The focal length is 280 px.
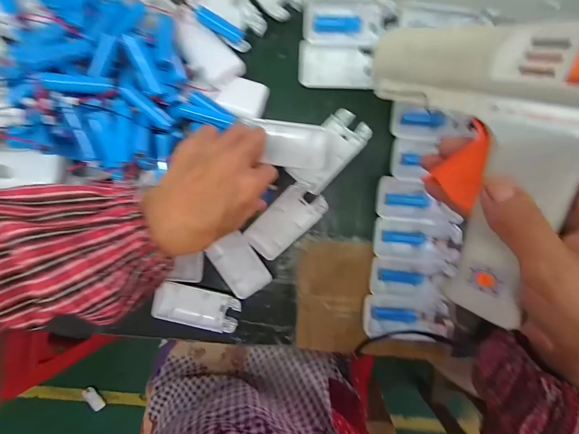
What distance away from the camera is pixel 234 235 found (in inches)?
12.31

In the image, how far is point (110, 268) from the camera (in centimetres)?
16.8

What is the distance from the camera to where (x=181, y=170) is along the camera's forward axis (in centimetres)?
21.2

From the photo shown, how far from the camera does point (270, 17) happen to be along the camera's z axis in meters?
0.295

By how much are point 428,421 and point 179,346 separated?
42.00 inches

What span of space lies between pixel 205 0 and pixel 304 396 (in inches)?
17.03

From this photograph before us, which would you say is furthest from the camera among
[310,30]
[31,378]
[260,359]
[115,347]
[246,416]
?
[115,347]

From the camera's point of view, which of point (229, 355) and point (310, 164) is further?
point (229, 355)

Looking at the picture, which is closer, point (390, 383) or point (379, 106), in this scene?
point (379, 106)

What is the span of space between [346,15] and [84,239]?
1.049 ft

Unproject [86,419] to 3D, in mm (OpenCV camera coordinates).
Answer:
(-736, 737, 1010)

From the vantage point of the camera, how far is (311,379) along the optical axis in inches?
12.37

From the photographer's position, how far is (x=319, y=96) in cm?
31.9

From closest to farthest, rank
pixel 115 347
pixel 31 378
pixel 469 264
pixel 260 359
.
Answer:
pixel 469 264 → pixel 260 359 → pixel 31 378 → pixel 115 347

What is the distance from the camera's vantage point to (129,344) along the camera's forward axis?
1.165m

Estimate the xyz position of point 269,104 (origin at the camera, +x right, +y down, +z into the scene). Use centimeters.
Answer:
(-2.3, -12.8, 31.5)

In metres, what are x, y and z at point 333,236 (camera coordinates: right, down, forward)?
(0.052, 0.024, 0.329)

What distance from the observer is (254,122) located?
290 mm

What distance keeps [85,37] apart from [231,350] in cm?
39.5

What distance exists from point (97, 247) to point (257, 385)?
0.923 feet

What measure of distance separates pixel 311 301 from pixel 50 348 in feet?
2.467

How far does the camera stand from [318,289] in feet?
1.095
